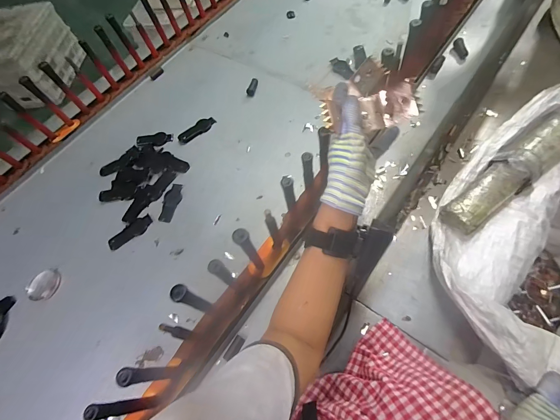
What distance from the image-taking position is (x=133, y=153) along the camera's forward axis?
72.1cm

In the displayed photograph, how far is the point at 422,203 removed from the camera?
0.742 m

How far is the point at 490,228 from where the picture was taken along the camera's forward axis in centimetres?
68.2

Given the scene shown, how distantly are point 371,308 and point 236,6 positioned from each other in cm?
95.4

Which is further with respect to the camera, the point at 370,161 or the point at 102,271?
the point at 102,271

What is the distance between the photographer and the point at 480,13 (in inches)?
30.35

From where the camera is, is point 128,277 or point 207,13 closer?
point 128,277

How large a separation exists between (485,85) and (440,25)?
1.048 feet

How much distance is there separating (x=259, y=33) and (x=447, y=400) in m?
0.969

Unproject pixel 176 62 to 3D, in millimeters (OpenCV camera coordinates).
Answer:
(-297, -427, 861)

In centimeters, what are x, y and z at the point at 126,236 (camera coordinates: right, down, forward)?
(-32.0, 5.5, 62.2)

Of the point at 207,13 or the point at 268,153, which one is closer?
the point at 268,153

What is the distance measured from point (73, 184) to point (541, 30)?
1444 mm

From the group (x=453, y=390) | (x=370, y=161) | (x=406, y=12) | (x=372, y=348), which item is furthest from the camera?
(x=406, y=12)

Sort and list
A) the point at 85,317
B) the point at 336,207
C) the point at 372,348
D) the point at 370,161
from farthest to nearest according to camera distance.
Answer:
the point at 372,348 → the point at 85,317 → the point at 370,161 → the point at 336,207

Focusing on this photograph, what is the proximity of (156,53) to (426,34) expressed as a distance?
701 mm

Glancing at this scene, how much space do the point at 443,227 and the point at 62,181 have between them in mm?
906

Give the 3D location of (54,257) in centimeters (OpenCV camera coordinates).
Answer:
(-51.5, 10.9, 68.0)

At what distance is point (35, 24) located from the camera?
6.785ft

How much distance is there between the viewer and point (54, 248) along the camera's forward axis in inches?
26.78

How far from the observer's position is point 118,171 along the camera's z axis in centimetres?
70.1

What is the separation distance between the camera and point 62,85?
0.714 metres

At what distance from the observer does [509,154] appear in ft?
2.273
